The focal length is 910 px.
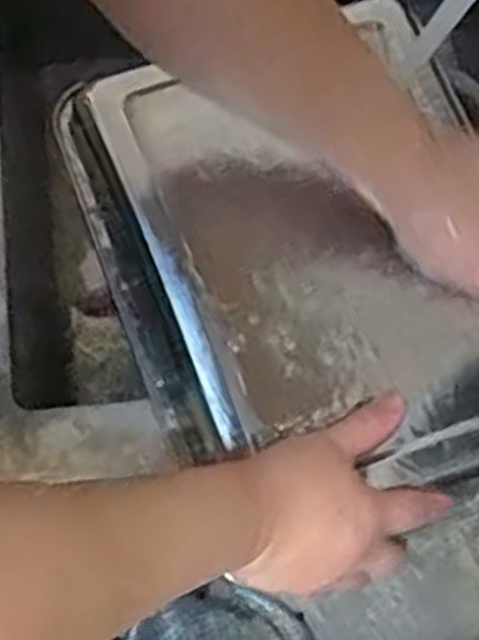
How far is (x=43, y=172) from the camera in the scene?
36.99 inches

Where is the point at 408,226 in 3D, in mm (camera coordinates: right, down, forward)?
(107, -58, 590)

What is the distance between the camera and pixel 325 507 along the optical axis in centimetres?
51.3

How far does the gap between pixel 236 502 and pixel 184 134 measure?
0.28 meters

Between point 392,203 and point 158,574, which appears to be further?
point 392,203

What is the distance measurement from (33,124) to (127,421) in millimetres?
446

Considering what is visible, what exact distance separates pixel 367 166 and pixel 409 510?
21.3 centimetres

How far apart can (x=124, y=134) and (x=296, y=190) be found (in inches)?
4.93

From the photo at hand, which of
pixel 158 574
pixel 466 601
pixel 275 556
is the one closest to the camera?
pixel 158 574

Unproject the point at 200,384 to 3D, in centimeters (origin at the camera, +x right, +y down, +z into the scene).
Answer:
(-2.6, 4.2, 59.2)

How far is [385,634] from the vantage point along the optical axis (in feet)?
2.71

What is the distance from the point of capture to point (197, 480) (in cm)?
50.3

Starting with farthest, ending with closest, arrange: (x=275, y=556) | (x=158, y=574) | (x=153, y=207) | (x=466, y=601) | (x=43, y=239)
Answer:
(x=43, y=239)
(x=466, y=601)
(x=153, y=207)
(x=275, y=556)
(x=158, y=574)

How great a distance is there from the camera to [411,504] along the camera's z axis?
54.2cm

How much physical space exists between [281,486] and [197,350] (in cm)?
12.1

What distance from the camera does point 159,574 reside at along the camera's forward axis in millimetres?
432

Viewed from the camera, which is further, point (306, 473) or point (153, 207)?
point (153, 207)

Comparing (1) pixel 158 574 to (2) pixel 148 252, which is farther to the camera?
(2) pixel 148 252

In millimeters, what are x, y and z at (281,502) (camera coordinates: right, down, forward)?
(24, 105, 515)

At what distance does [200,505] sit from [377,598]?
409 mm

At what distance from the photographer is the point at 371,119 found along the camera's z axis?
0.57 metres

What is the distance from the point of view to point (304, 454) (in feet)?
1.74

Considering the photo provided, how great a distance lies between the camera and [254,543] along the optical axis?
1.639 feet
